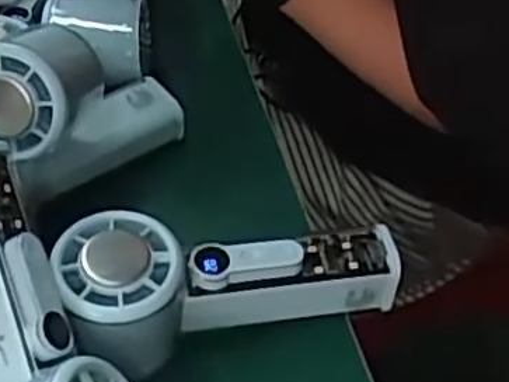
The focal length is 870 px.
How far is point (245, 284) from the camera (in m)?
0.37
